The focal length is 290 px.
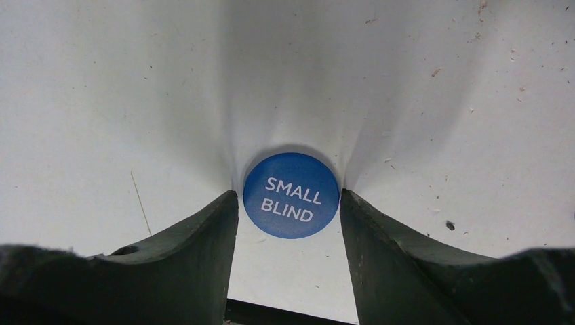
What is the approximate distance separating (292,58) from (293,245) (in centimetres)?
9.9

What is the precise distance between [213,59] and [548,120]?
153mm

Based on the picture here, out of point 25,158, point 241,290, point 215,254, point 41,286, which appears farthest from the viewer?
point 241,290

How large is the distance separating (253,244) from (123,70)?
107 millimetres

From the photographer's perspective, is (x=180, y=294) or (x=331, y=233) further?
(x=331, y=233)

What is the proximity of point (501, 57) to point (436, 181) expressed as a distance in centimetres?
6.1

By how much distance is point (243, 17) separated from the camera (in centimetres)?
11.7

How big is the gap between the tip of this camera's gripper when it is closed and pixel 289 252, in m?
0.037

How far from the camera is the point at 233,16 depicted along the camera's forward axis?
117mm

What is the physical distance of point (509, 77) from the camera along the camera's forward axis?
124mm

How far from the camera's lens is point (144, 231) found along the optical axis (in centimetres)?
16.2

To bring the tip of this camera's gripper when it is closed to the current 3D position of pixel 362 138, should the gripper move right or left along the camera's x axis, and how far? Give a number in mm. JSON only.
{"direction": "right", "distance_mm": 35}

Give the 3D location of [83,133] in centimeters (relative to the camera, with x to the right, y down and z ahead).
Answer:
(-9.9, -1.5, 13.8)

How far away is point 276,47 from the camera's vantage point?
0.121 metres

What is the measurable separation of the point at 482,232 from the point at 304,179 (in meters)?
0.104

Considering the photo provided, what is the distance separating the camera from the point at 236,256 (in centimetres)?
16.7

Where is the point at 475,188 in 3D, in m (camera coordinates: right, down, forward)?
(0.094, 0.013, 0.147)

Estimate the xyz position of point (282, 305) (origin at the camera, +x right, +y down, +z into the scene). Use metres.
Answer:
(-0.005, 0.089, 0.183)

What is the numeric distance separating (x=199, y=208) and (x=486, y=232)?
0.512 ft

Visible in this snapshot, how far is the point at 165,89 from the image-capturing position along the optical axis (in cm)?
12.9

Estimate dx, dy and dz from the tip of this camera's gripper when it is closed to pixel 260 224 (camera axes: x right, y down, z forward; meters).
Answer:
(-0.015, 0.014, 0.002)

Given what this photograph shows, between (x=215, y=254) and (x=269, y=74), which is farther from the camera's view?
(x=269, y=74)

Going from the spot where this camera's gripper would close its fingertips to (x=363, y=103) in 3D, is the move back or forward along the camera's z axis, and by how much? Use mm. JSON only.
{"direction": "back", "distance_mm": 19}

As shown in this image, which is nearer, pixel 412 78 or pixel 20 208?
pixel 412 78

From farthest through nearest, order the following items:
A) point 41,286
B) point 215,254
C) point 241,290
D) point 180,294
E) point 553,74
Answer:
1. point 241,290
2. point 553,74
3. point 215,254
4. point 180,294
5. point 41,286

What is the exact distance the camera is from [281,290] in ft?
0.584

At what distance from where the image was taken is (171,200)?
0.153 m
